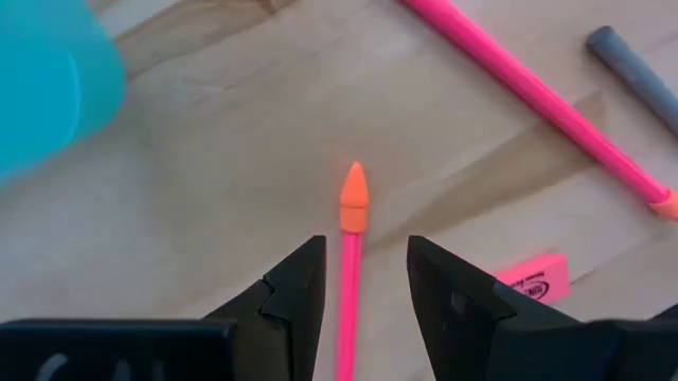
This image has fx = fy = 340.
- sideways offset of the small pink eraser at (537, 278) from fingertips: Right 0.08 m.
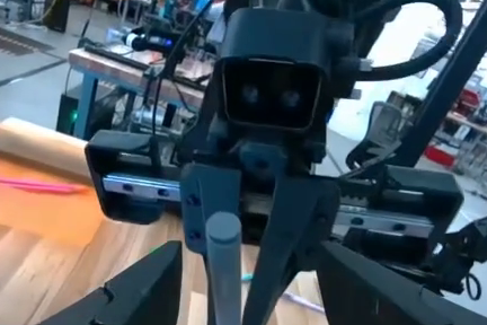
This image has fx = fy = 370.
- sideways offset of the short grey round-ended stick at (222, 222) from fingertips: Left 0.01 m.
